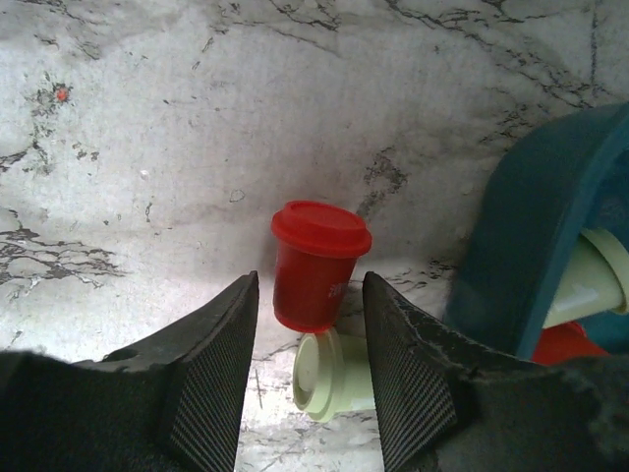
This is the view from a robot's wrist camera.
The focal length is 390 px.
<question>What's the distance from my viewpoint to the upright red capsule at (316, 266), in centimeters?</question>
<answer>About 12.9 cm.</answer>
<question>Looking at this photo, what's the depth of the green capsule at (329, 378), in centimeters?</question>
<answer>About 13.7 cm.</answer>
<question>How far is the spot at (337, 190) from me, looking through this camera, in centimeters?</question>
<answer>About 15.6 cm.</answer>
<question>Need depth of the spot at (94, 168) from the camera. I need it in centimeters.</question>
<answer>About 14.5 cm.</answer>
<question>What's the distance from my viewpoint to the spot at (408, 217), in centimeters?</question>
<answer>About 16.1 cm.</answer>
<question>The upright red capsule at (316, 266) from the green capsule at (329, 378), distance, in centimeters?</question>
<answer>About 4.1 cm.</answer>
<question>Measure the straight-line distance from the spot at (94, 168) to the spot at (601, 52). I need it in centimeters.</question>
<answer>About 20.5 cm.</answer>
